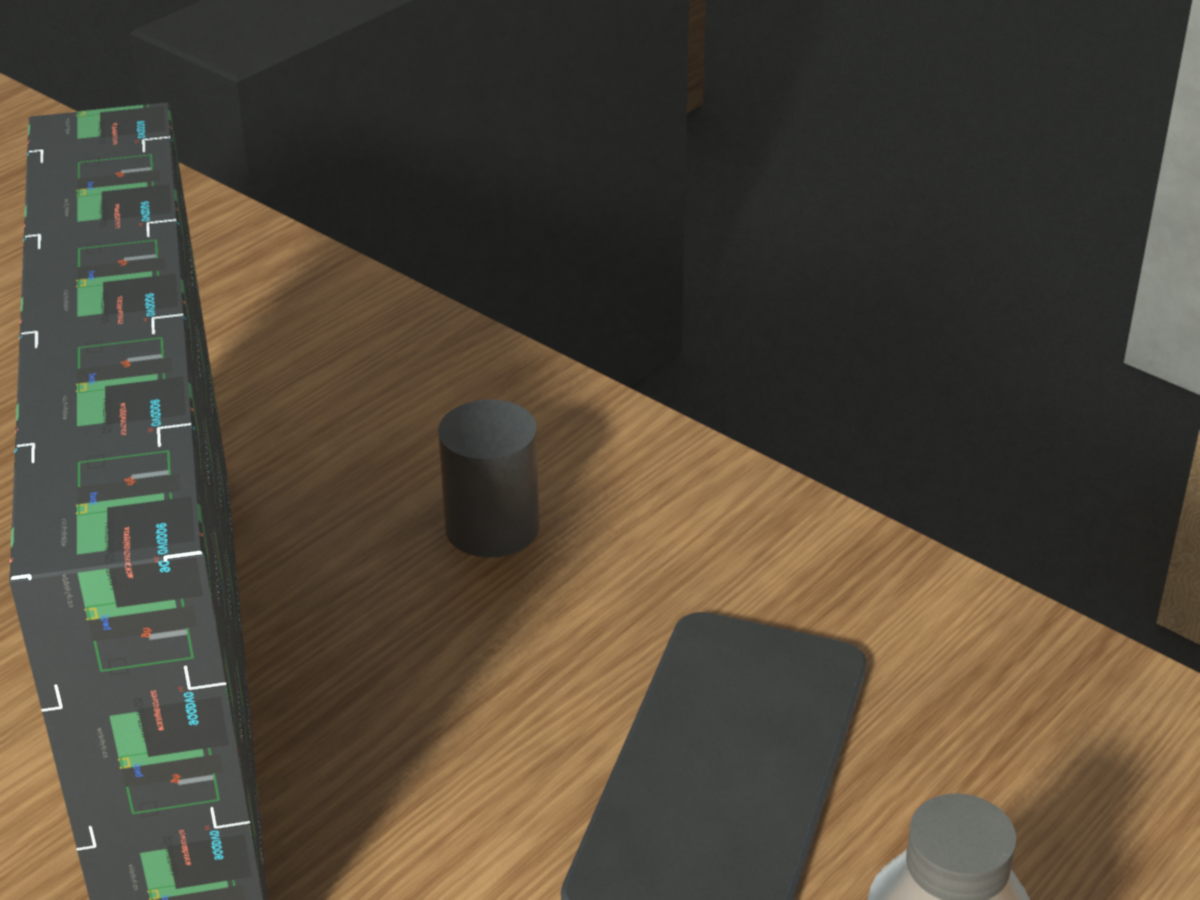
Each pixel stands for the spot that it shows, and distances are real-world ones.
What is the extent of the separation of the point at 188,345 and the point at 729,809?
25.2 centimetres

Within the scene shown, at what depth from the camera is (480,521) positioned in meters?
0.822

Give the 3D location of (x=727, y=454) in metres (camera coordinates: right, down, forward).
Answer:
(0.057, 0.002, 0.888)

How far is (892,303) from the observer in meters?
2.654

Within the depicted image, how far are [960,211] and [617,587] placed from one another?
212.0 cm

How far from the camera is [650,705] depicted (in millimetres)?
754

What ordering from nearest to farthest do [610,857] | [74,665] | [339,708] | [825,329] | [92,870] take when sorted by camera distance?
[74,665]
[92,870]
[610,857]
[339,708]
[825,329]

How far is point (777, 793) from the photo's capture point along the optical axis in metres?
0.718

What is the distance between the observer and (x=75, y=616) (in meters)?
0.559

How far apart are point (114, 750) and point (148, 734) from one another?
0.012m

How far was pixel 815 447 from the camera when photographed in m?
2.409

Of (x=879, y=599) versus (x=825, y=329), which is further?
(x=825, y=329)

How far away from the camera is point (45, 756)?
0.746m

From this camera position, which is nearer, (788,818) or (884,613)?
(788,818)

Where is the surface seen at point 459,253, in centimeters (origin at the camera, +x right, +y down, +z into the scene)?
(-15.0, -21.0, 213.1)

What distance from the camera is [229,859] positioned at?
63.1 centimetres

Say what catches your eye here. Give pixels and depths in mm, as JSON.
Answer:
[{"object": "box", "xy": [129, 520], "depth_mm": 566}]
